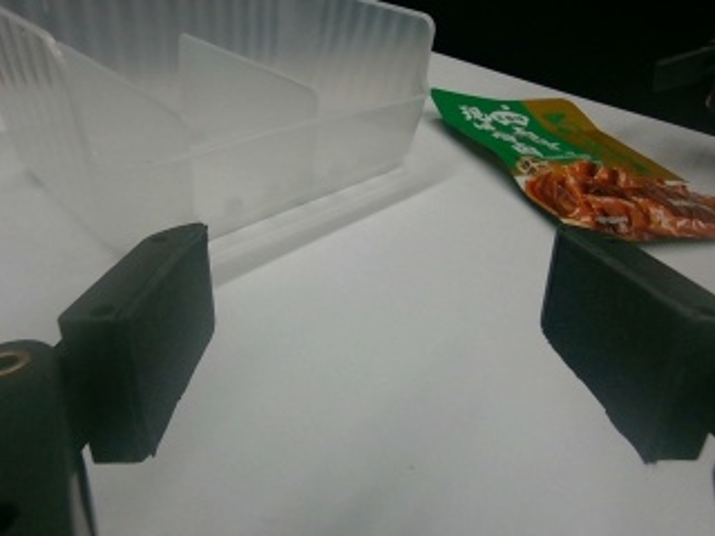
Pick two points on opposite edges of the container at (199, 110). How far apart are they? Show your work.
Physical size ≈ 23.1 cm
Opposite edges: (7, 125), (414, 125)
Apparent size = 414 - 7 = 407 px
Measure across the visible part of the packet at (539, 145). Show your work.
Physical size ≈ 23.7 cm
Opposite edges: (443, 89), (695, 238)
Apparent size = √((695 - 443)² + (238 - 89)²) = 293 px
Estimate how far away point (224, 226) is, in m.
0.241
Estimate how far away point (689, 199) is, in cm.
33.7
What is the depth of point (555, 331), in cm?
9.8
